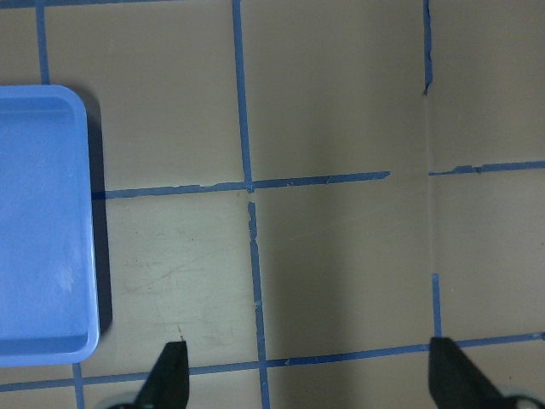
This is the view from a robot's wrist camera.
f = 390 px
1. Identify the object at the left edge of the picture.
It is a shallow blue plastic tray.
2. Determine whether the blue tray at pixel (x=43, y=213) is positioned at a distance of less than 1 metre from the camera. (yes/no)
yes
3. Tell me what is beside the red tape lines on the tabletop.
The tape lines are blue, not red, and a plastic tray lies beside them at the left.
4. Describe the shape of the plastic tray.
Rectangular with rounded corners
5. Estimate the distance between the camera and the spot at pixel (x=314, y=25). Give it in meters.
~0.499 metres
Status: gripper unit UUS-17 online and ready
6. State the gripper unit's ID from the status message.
UUS-17
